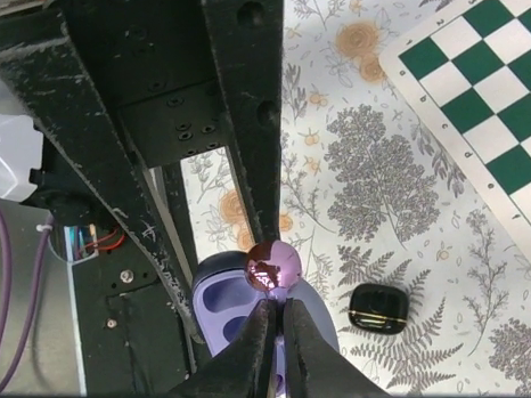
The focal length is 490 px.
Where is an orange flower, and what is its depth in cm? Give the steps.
Pixel: (358, 37)
Opposite edges: (337, 45), (377, 33)
Size in the image = sqrt((377 - 337)^2 + (45 - 33)^2) = 42 px
Real size: about 4.4 cm
Distance from the camera = focal length * real size / size in the image = 490 * 4.4 / 42 = 51.3 cm
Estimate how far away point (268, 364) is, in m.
0.093
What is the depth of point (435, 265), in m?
0.457
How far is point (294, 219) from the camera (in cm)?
50.6
